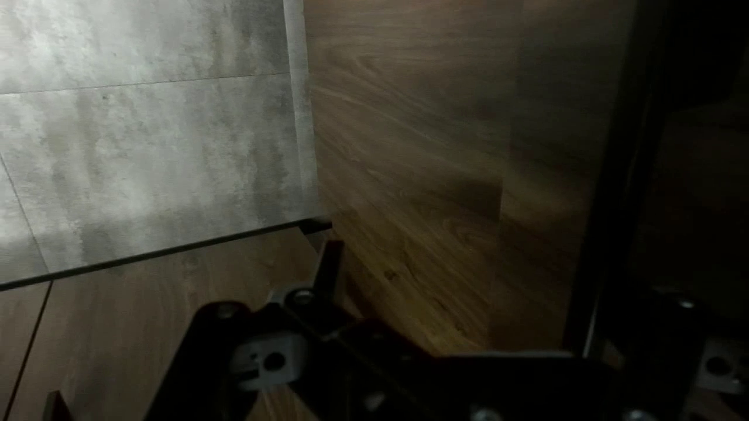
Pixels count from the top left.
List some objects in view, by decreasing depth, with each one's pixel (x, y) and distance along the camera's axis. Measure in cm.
wooden cabinet: [20, 308]; 59.9 cm
wooden cabinet: [106, 340]; 53.5 cm

